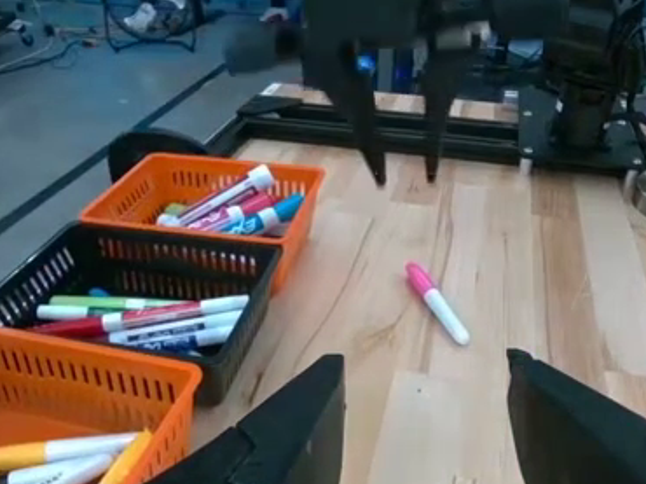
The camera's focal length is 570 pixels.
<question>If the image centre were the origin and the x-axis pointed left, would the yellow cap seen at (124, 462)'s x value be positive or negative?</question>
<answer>positive</answer>
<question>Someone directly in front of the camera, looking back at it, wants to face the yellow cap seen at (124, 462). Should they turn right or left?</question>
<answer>right</answer>
